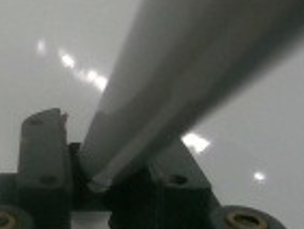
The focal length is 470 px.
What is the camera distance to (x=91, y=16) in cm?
13.7

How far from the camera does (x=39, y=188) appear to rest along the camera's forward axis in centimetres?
7.7

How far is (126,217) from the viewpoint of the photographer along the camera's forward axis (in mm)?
94

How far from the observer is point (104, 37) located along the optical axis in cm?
13.5

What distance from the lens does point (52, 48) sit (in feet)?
0.445

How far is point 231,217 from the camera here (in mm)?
77

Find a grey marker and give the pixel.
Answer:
(199, 70)

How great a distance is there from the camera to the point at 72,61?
0.134m

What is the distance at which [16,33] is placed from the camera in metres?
0.139
